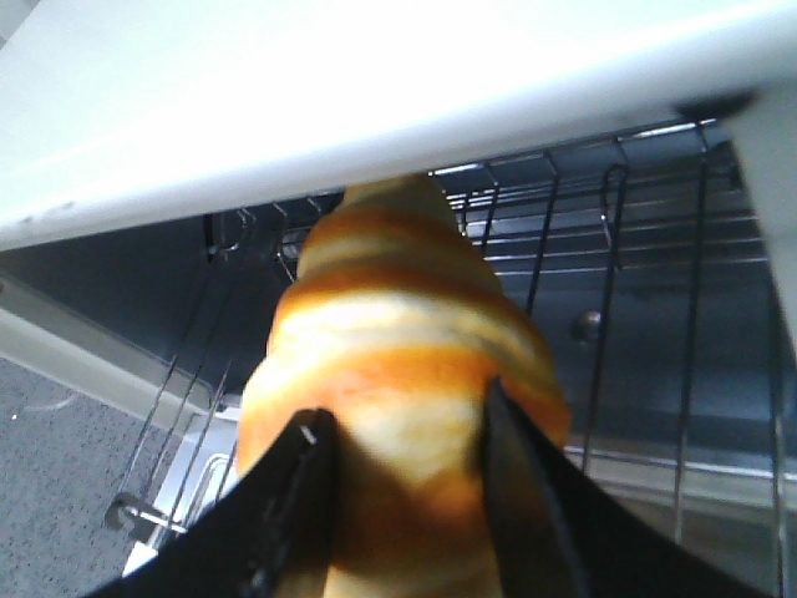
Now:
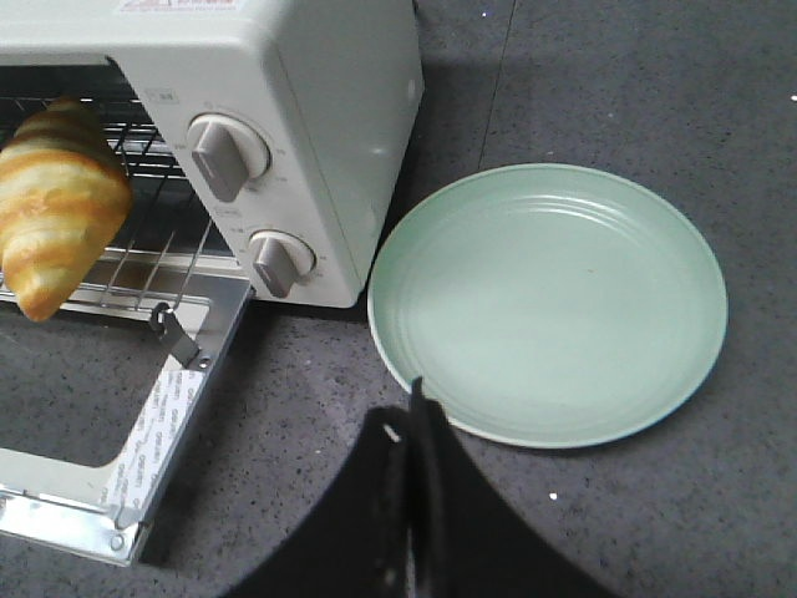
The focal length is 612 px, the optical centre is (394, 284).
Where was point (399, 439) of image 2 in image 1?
on the gripper
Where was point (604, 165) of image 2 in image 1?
out of view
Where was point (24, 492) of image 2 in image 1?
out of view
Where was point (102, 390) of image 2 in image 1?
out of view
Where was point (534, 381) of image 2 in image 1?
out of view
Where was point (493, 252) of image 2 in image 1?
out of view
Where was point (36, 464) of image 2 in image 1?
out of view
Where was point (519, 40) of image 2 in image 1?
out of view
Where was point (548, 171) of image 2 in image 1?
out of view
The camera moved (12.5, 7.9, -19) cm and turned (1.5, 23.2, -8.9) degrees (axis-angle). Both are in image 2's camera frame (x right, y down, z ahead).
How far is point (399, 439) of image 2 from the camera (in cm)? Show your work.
Match in image 1: it moves with the camera, so can't triangulate
Depth ≈ 9.8 cm
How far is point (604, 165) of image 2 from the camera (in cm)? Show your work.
Match in image 1: out of view, so can't triangulate
Depth ≈ 43.6 cm
